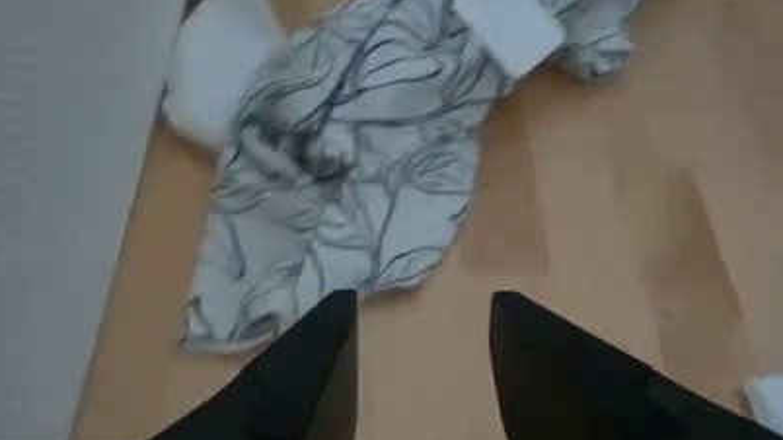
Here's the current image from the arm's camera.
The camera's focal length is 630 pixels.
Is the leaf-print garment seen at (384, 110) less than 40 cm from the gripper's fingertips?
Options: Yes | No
Yes
